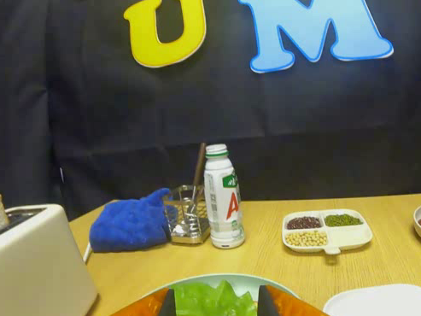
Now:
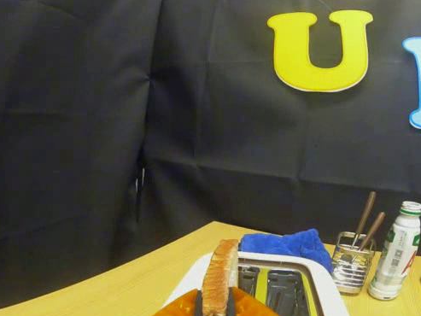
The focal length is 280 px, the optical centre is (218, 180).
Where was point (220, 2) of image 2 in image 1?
[90, 7]
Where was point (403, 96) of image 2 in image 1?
[244, 47]
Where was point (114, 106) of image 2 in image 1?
[19, 119]
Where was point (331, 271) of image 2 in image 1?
[174, 224]
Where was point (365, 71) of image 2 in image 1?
[205, 34]
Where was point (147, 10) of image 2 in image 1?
[33, 30]
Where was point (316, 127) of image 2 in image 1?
[170, 98]
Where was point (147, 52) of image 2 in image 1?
[40, 67]
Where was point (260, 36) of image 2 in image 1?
[119, 28]
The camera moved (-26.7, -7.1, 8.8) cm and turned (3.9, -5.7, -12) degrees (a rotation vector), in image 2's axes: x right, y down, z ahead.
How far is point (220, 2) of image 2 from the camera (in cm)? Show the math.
Match in image 1: (90, 7)
Lens distortion: too large to triangulate
Estimated depth ≈ 81.2 cm
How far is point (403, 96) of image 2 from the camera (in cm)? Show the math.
Match in image 1: (244, 47)
Lens distortion: too large to triangulate
Estimated depth ≈ 56.7 cm
